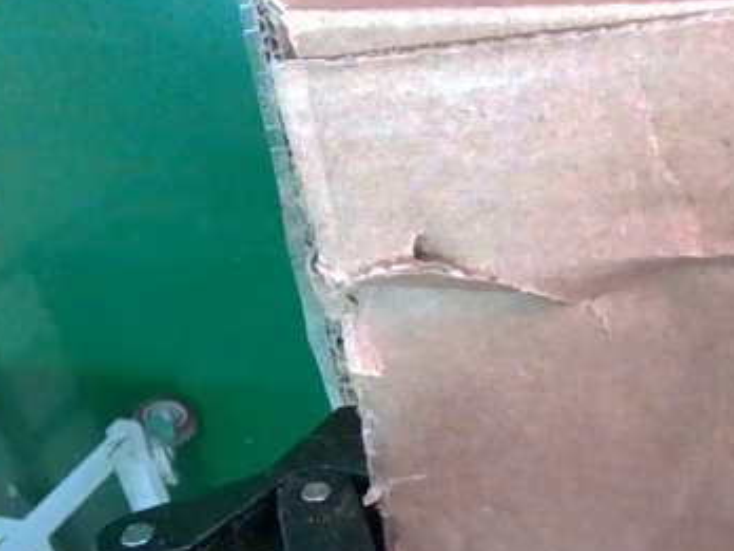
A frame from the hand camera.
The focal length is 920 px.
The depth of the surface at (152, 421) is 159.6 cm.
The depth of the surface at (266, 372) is 154.3 cm.
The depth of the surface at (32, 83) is 139.4 cm.
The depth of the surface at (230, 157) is 131.9 cm.
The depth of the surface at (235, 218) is 137.8 cm.
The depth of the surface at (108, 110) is 136.3 cm.
